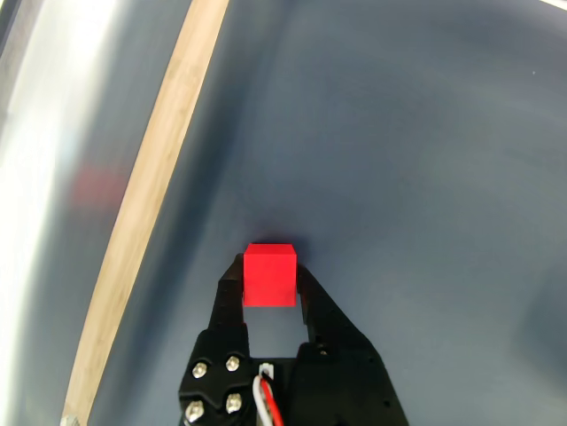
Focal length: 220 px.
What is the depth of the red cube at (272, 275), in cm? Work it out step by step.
Actual size ≈ 3.0 cm
Endpoints: (244, 275), (296, 275)
Size in pixels = 296 − 244 = 52 px
Depth = focal length × actual size / size in pixels = 220 × 3.0 / 52 = 12.7 cm
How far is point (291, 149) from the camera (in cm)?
14.8
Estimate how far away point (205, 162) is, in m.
0.157
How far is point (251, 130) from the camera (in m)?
0.150
